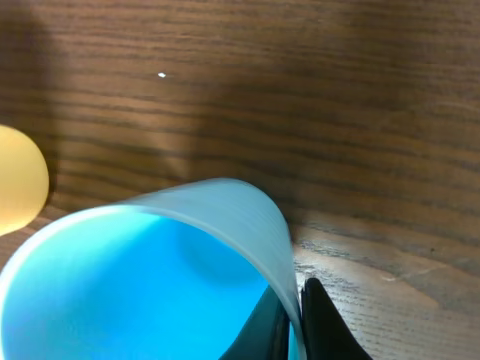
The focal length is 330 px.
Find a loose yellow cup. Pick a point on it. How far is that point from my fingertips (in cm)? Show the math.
Where the fingertips would meet: at (285, 295), depth ≈ 9.5 cm
Loose yellow cup: at (1, 180), depth ≈ 14.7 cm
Ahead = object depth - fingertip depth = 14.7 - 9.5 = 5.2 cm
Right of the fingertips ≈ -13.0 cm
Down from the fingertips ≈ -3.4 cm
Total distance = √(ahead² + right² + down²) = √(5.2² + (-13.0)² + (-3.4)²) = 14.4 cm
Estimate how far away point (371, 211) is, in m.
0.152
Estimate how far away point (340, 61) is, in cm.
15.0
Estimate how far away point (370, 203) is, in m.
0.152
